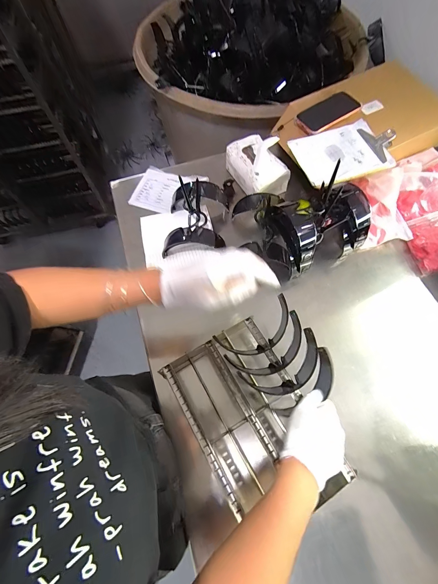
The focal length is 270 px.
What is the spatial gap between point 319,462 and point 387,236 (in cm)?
52.7

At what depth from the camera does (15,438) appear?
198 mm

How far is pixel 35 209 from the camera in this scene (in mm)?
1483

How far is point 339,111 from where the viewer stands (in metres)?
0.727

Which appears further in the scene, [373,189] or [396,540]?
[373,189]

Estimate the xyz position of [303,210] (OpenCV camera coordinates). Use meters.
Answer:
(0.168, -0.161, 0.537)

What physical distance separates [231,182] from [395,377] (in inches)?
22.61

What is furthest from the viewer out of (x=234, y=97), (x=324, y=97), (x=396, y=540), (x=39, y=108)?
(x=39, y=108)

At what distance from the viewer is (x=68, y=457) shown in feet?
0.714

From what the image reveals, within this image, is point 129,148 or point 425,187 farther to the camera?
point 129,148

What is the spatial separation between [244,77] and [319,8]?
0.350 meters

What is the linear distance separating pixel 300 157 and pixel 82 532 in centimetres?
72.3

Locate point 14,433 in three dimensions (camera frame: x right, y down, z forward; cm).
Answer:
(-14.9, 10.4, 19.8)

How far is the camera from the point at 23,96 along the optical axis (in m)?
1.063

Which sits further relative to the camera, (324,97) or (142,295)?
(324,97)

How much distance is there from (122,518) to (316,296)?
1.738ft

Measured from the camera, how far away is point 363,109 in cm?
70.3

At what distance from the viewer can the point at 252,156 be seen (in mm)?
653

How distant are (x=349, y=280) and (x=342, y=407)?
28.1 centimetres

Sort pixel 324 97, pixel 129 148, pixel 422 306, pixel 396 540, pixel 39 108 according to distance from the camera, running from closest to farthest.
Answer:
pixel 396 540, pixel 422 306, pixel 324 97, pixel 39 108, pixel 129 148

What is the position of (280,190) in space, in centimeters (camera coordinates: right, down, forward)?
(15.8, -26.3, 69.8)

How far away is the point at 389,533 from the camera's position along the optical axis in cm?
45.9

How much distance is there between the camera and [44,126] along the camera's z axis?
1.165 metres
